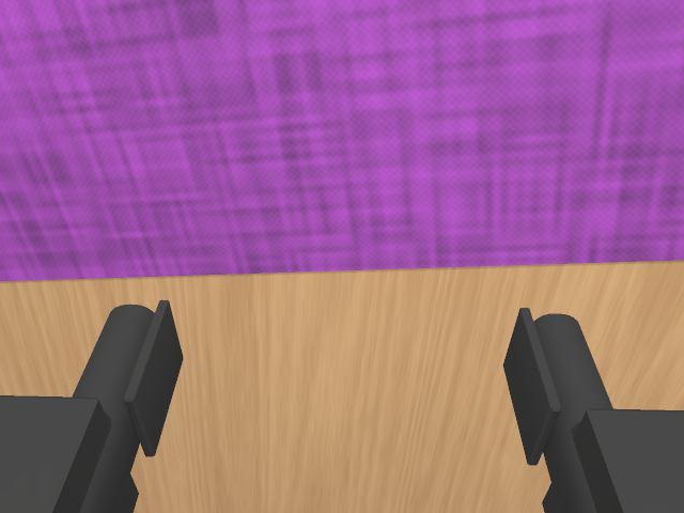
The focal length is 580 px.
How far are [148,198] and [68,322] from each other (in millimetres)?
73

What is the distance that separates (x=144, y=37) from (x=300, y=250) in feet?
0.261

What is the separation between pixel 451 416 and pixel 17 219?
6.93 inches

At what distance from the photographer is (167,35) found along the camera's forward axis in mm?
163

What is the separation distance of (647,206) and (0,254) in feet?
0.727

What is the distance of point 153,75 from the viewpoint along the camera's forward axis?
170 millimetres

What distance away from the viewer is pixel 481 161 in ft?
0.554

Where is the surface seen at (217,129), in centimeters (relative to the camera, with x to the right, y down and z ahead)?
(-3.8, -3.9, 17.6)

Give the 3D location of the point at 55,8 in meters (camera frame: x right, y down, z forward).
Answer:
(-0.081, -0.070, 0.164)

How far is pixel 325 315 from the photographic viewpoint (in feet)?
0.682

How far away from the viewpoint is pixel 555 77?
154mm

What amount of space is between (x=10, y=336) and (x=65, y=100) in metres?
0.113

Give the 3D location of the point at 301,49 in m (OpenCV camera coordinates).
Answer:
(-0.011, -0.057, 0.160)

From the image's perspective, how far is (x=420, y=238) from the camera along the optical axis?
0.185 m

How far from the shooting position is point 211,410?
24.4cm

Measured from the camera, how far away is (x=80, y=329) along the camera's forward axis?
0.754 feet

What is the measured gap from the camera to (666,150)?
0.159 metres
